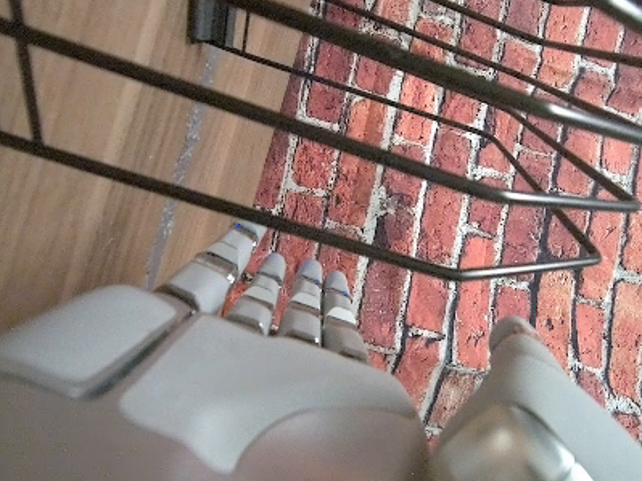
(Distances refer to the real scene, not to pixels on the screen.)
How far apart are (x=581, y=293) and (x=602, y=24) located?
0.403 meters

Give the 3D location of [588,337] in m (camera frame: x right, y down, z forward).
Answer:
(0.420, 0.140, 0.529)

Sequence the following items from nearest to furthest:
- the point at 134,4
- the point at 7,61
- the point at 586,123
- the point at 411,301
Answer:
the point at 586,123 → the point at 7,61 → the point at 134,4 → the point at 411,301

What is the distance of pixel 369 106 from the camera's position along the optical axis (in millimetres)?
538

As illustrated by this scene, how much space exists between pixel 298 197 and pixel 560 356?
1.494 ft

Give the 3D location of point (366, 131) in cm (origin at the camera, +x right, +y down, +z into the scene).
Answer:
(6.9, -15.0, 53.6)

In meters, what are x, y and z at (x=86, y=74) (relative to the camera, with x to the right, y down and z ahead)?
(-0.097, -0.064, 0.160)

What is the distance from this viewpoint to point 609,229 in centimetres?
54.5

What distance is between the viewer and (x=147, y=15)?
0.617ft

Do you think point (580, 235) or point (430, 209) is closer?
point (580, 235)

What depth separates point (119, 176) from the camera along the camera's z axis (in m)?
0.094

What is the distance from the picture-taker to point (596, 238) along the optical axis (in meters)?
0.542

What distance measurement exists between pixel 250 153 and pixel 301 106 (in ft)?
0.465

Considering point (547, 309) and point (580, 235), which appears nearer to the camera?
point (580, 235)

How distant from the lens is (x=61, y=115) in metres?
0.154

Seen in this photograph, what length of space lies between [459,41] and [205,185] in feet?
1.480

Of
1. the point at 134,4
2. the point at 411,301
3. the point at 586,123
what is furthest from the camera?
the point at 411,301

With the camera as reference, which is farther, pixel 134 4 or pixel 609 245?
pixel 609 245

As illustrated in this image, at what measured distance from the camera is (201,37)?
22.9 centimetres

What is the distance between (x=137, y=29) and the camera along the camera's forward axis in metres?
0.185

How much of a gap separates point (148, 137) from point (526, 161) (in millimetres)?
544

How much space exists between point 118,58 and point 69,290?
5.60 inches

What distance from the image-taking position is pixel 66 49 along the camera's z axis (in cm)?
8.3
